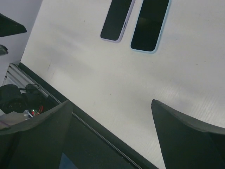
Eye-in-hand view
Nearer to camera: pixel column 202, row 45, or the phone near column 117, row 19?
Pixel column 202, row 45.
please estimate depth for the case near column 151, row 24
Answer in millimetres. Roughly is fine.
364 mm.
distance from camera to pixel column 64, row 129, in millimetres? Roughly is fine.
123 mm.
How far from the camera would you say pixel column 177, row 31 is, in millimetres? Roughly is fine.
338 mm.
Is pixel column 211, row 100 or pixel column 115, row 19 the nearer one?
Pixel column 211, row 100.
